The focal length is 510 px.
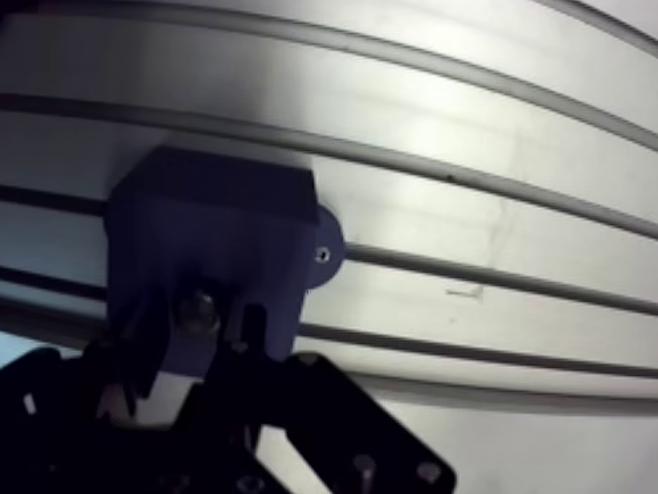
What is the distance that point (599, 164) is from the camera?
0.797ft

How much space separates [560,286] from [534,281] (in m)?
0.02

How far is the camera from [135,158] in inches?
8.92

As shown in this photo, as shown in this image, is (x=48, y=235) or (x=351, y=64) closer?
(x=351, y=64)

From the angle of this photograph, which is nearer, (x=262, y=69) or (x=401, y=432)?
(x=401, y=432)

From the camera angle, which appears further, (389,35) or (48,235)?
(48,235)

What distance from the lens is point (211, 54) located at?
0.689 feet

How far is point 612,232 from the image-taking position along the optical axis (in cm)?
26.0

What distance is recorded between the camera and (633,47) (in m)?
0.22

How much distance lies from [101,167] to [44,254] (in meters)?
0.06

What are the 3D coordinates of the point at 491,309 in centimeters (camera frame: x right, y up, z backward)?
(9.2, -3.4, -27.3)

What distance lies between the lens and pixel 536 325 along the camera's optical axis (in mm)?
280

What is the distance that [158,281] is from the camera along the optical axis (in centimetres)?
17.1

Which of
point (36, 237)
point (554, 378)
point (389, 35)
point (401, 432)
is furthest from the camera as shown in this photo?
point (554, 378)

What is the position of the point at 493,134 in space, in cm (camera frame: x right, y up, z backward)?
(8.0, 5.5, -23.4)

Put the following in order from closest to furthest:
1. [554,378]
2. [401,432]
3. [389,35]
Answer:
[401,432] → [389,35] → [554,378]

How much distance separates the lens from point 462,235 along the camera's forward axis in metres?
0.25

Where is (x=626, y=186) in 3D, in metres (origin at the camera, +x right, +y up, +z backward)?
(0.168, 0.035, -0.248)

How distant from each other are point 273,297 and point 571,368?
0.744 feet

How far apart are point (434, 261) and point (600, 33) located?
0.15m

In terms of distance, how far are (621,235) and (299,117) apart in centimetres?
19.4

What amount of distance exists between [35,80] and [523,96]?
239mm

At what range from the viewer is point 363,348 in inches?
11.00
